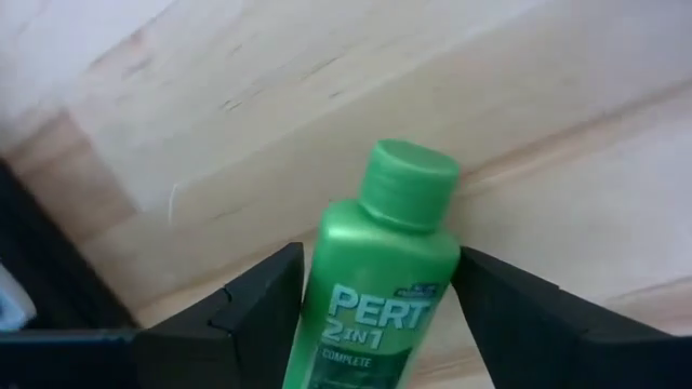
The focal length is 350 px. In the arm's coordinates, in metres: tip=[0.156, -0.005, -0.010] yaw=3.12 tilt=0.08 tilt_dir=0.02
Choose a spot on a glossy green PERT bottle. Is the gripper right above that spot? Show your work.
Glossy green PERT bottle: at (378, 281)
Spot straight below the gripper: (381, 259)
Offset right in the picture ≈ 0.000 m
Offset up in the picture ≈ 0.010 m (measured parallel to the ground, though from here the point appears below the landing spot)
Picture right, in the arm's axes = (cos(yaw), sin(yaw)) = (cos(3.12), sin(3.12)) = (-1.000, 0.022)
Picture up, in the arm's axes = (-sin(yaw), cos(yaw)) = (-0.022, -1.000)
Move = offset right * picture right + offset up * picture up = 0.000 * (-1.000, 0.022) + 0.010 * (-0.022, -1.000) = (0.000, -0.010) m
Target = tip + move = (0.156, -0.005) + (0.000, -0.010) = (0.156, -0.015) m
Distance to move = sqrt(0.000^2 + (-0.010)^2) = 0.010 m
Lined up (within 0.02 m)? 0.010 < 0.02, so yes
